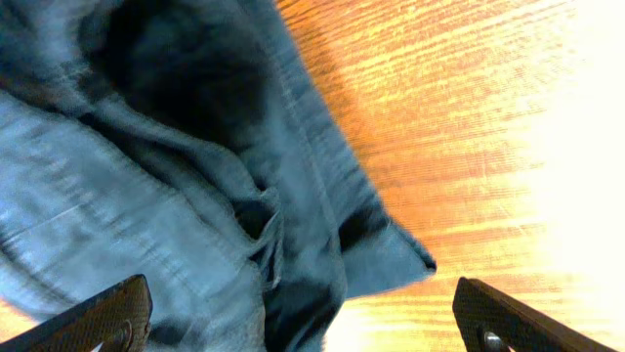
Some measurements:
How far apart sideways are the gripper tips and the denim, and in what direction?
Left by 2.6 inches.
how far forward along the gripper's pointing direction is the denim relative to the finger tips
Approx. 2.9 inches.
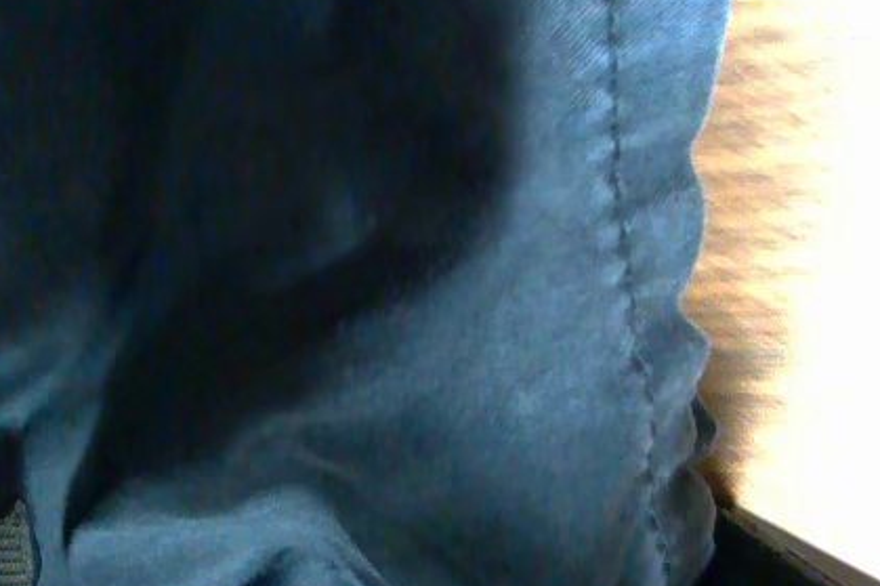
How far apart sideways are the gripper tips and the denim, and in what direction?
Left by 0.8 inches.
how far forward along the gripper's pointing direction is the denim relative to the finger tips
Approx. 0.4 inches.
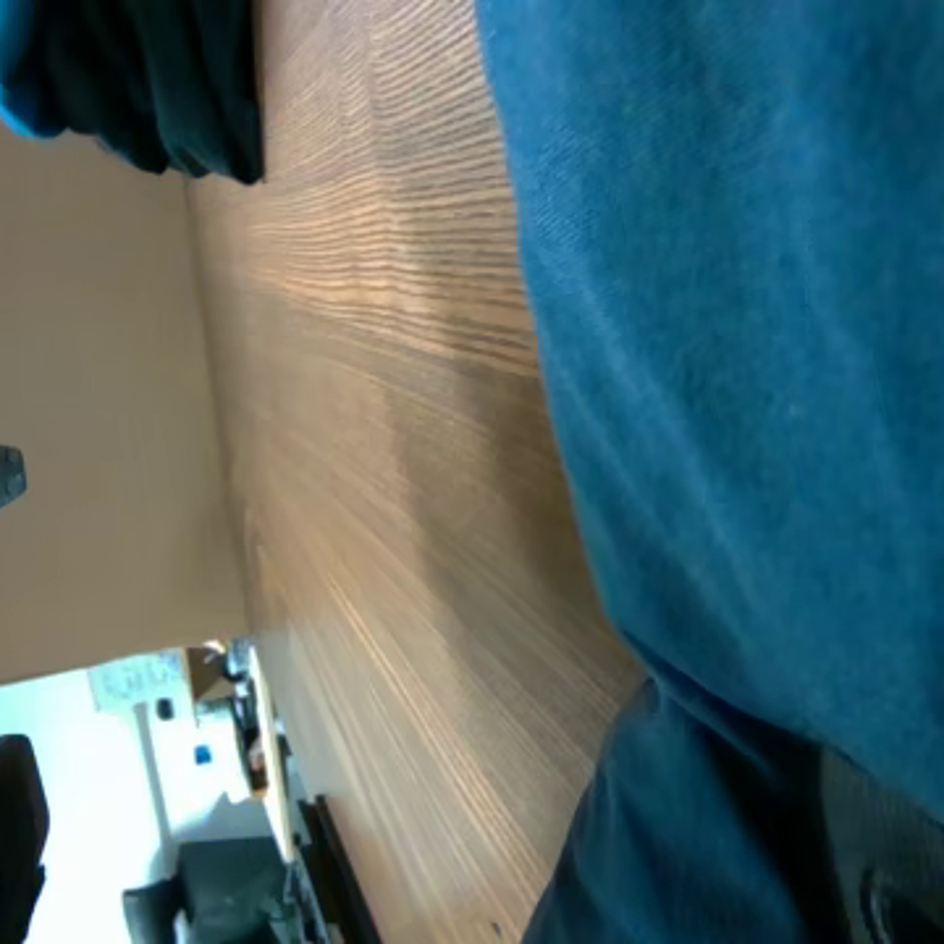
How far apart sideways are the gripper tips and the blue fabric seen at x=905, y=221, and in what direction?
Right by 1.6 inches.
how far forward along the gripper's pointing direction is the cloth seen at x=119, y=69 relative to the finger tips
Approx. 14.7 inches.
